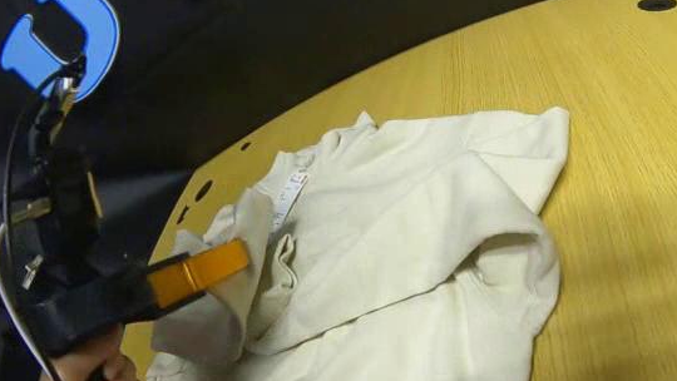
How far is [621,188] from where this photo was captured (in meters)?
0.216

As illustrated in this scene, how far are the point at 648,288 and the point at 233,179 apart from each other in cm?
66.3

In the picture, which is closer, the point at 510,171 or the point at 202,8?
the point at 510,171

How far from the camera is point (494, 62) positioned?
44.9cm

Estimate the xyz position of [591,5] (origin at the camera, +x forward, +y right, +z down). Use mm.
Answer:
(423, 312, -309)

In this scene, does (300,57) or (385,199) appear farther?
(300,57)

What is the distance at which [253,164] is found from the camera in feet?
2.280

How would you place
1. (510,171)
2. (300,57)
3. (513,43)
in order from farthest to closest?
1. (300,57)
2. (513,43)
3. (510,171)

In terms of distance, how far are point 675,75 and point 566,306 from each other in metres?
0.261

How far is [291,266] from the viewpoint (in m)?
0.392

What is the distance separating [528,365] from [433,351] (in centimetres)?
6.5

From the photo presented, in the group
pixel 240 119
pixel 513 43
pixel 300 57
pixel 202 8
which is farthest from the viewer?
pixel 240 119

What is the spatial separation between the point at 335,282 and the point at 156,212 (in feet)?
2.757

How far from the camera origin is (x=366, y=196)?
1.281ft

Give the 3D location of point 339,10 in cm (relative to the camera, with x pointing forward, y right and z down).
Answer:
(56.6, -2.4, -30.9)

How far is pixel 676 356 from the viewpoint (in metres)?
0.127

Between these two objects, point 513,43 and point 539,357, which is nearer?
point 539,357

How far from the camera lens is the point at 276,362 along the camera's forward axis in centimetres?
32.5

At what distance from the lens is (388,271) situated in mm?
275

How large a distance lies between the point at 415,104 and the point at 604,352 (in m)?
0.398

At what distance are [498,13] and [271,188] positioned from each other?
0.449 meters

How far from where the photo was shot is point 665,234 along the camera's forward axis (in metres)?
0.174

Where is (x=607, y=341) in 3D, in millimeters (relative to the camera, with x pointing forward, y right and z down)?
(160, 135, 90)
